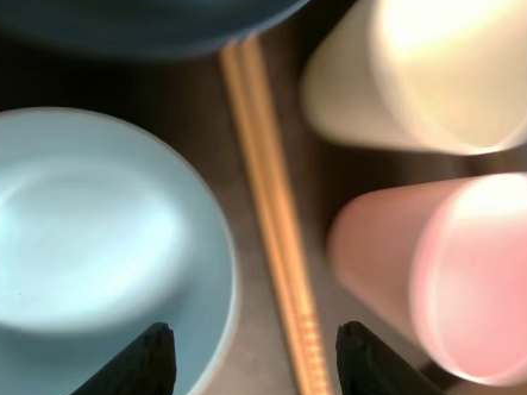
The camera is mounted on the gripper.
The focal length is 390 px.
<question>how far to the wooden chopstick near (243, 63) from the fingertips
Write numbers in words.</question>
<answer>Thirteen centimetres.</answer>
